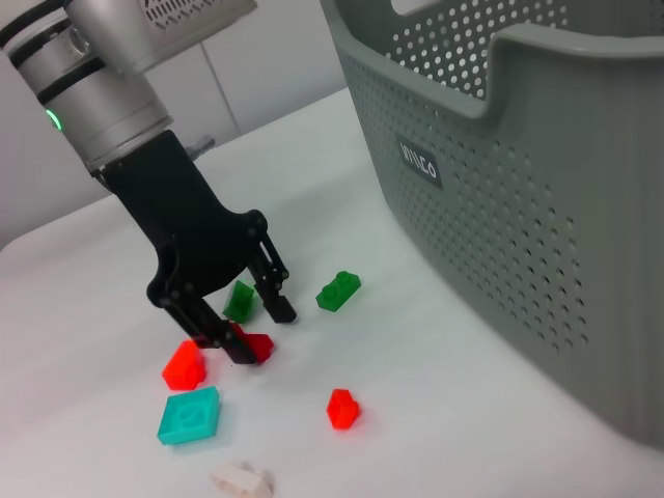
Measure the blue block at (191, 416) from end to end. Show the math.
True size ≈ 3.4 cm
Opposite edges: (161, 423), (219, 410)
Size in pixels = sqrt((219 - 161)^2 + (423 - 410)^2) = 59 px
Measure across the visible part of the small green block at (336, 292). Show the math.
True size ≈ 3.4 cm
Opposite edges: (321, 308), (354, 275)
Size in pixels = sqrt((354 - 321)^2 + (308 - 275)^2) = 47 px
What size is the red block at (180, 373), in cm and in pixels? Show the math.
True size ≈ 2.8 cm
Opposite edges: (169, 385), (200, 354)
Size in pixels = sqrt((200 - 169)^2 + (385 - 354)^2) = 44 px
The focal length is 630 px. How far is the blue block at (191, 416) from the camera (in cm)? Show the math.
Distance = focal length * true size / size in pixels = 630 * 3.4 / 59 = 36.3 cm
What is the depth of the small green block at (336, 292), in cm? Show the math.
Distance = focal length * true size / size in pixels = 630 * 3.4 / 47 = 45.6 cm
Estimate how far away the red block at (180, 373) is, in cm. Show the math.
Distance = focal length * true size / size in pixels = 630 * 2.8 / 44 = 40.1 cm
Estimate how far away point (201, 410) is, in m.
0.381
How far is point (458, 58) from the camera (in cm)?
51.1
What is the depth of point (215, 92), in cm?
76.5
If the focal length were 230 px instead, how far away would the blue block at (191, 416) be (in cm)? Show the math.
Distance = focal length * true size / size in pixels = 230 * 3.4 / 59 = 13.3 cm
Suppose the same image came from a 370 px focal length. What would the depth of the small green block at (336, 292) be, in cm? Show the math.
Distance = focal length * true size / size in pixels = 370 * 3.4 / 47 = 26.8 cm
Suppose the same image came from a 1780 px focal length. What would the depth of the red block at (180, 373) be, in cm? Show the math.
Distance = focal length * true size / size in pixels = 1780 * 2.8 / 44 = 113.3 cm
